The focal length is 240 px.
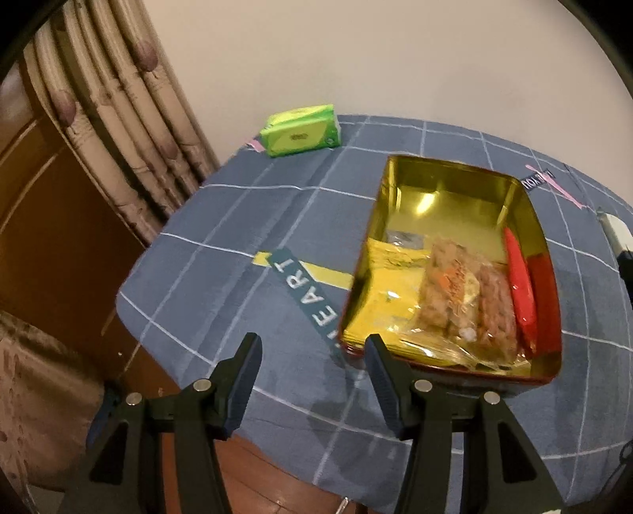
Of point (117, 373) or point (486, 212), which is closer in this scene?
point (486, 212)

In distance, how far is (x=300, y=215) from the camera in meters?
0.295

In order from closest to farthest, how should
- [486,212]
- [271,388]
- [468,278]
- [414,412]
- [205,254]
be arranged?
1. [414,412]
2. [468,278]
3. [271,388]
4. [486,212]
5. [205,254]

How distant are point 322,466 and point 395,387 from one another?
12.7cm

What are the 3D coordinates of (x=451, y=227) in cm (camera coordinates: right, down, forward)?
(15.5, -5.1, 23.8)

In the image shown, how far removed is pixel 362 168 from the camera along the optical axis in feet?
1.087

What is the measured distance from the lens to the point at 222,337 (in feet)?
0.720

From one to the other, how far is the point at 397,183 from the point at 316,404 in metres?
0.269

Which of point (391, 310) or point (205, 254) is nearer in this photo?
point (391, 310)

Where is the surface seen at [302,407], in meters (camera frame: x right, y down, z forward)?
(-0.008, 0.106, 0.171)

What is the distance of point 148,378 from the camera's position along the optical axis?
0.762 metres

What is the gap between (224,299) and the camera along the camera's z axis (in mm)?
247

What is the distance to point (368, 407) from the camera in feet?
0.527

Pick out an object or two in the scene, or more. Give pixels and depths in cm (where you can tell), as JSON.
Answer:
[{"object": "yellow packet", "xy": [387, 288], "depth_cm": 16.3}, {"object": "gold-lined tin", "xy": [439, 174], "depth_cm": 25.2}, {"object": "green tissue pack", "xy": [300, 130], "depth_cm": 36.3}, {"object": "curtain", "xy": [119, 119]}, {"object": "red packet", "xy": [518, 281], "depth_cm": 14.3}]

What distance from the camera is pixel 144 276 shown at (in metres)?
0.306

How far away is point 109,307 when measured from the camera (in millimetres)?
714

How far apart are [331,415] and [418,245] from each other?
16.1cm

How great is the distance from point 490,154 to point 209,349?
1.688 feet
